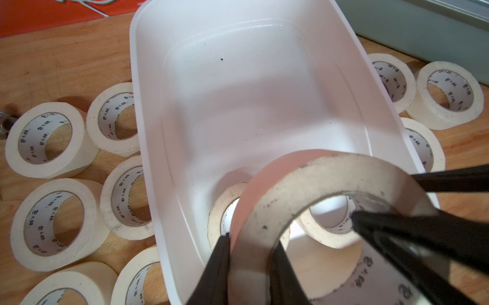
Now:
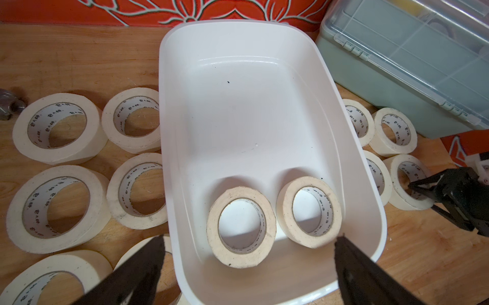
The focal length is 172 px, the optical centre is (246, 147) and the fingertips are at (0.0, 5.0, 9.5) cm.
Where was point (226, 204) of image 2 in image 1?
[227, 205]
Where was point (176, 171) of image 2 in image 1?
[164, 174]
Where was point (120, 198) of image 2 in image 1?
[115, 208]
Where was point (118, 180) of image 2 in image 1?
[110, 189]
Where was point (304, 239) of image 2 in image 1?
[326, 238]
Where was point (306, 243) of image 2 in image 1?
[328, 243]
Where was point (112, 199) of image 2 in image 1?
[105, 210]
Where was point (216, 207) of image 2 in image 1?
[216, 209]
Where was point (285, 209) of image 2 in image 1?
[299, 204]
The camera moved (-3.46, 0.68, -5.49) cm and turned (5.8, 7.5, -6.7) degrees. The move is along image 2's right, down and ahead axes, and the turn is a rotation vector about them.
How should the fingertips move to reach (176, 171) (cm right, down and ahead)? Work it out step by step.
Same point in image 1: (164, 174)
Lens distortion: small
Without the rotation = (164, 174) rotated by (-5.8, -7.5, 6.7) degrees = (128, 183)
Disparity in x = 128 − 176 = -48 px
Pixels from centre = 128 − 246 = -118 px
Depth = (focal length × move right − pixels from centre × move ahead) ÷ disparity = (172 × (-3.46) − (-118) × (-5.49)) ÷ (-48) = (-595.12 − 647.82) ÷ (-48) = -1242.94 ÷ (-48) = 25.9 cm
Right of the camera ≈ -10.6 cm
Down from the camera ≈ 3.3 cm
Offset = (right, down, depth) − fingertips = (-10.6, 3.3, 25.9) − (0.0, 5.0, 9.5) = (-10.6, -1.7, 16.4) cm
Between the fingers? no
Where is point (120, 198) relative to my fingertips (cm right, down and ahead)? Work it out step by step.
Same point in image 1: (115, 208)
Lens distortion: small
Without the rotation = (115, 208) rotated by (-5.8, -7.5, 6.7) degrees = (60, 218)
Disparity in x = 60 − 120 = -60 px
Pixels from centre = 60 − 246 = -186 px
Depth = (focal length × move right − pixels from centre × move ahead) ÷ disparity = (172 × (-3.46) − (-186) × (-5.49)) ÷ (-60) = (-595.12 − 1021.14) ÷ (-60) = -1616.26 ÷ (-60) = 26.9 cm
Right of the camera ≈ -19.8 cm
Down from the camera ≈ 7.5 cm
Offset = (right, down, depth) − fingertips = (-19.8, 7.5, 26.9) − (0.0, 5.0, 9.5) = (-19.8, 2.5, 17.4) cm
Between the fingers? no
